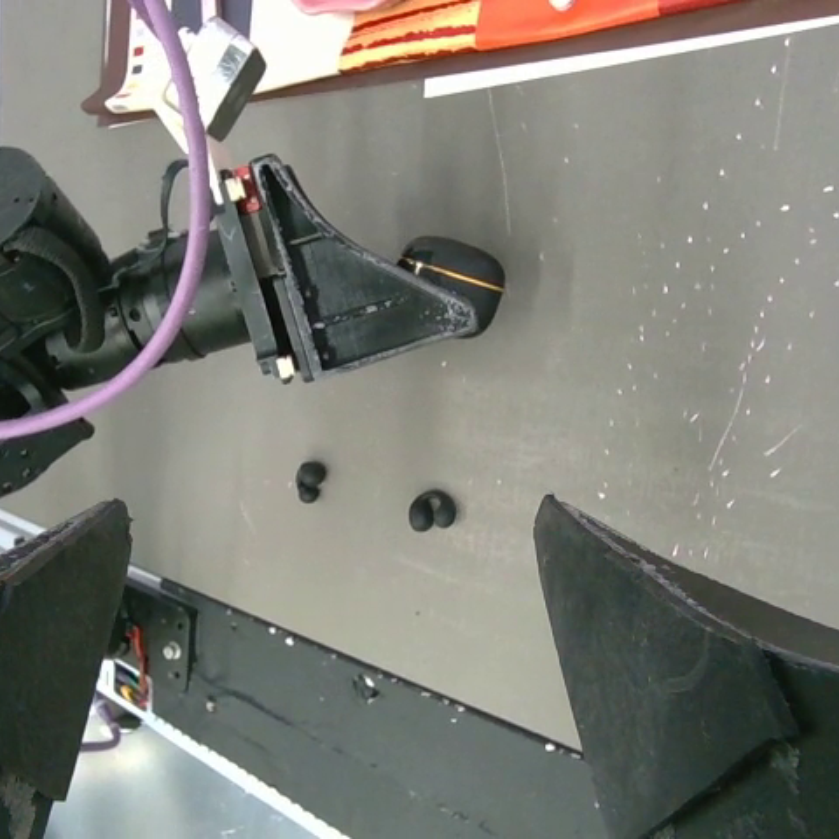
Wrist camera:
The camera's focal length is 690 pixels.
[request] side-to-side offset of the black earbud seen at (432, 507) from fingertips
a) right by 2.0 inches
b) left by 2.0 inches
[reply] a
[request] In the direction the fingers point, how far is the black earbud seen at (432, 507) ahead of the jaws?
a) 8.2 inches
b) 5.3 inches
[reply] b
